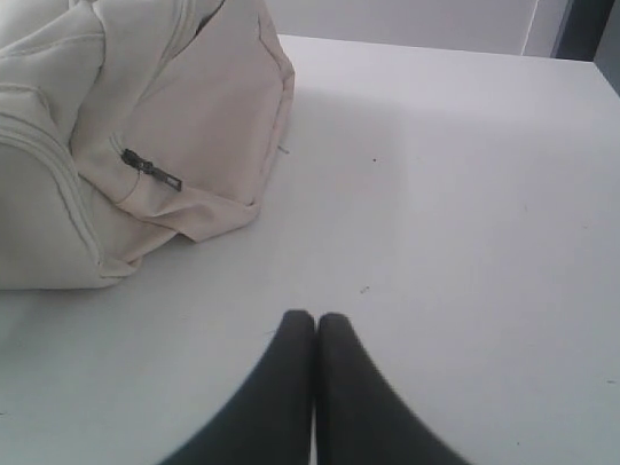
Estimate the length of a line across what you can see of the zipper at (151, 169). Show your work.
Physical span ≈ 4.2 cm
Edges: (123, 153), (181, 188)
Span in pixels = √((181 - 123)² + (188 - 153)²) = 68 px
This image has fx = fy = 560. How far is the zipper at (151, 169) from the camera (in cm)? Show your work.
Depth = focal length × physical span / span in pixels = 560 × 4.2 / 68 = 34.6 cm
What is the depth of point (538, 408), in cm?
29.3
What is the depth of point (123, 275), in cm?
32.8
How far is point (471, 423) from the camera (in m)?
0.284
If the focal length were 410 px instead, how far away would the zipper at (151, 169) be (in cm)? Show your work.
Depth = focal length × physical span / span in pixels = 410 × 4.2 / 68 = 25.3 cm
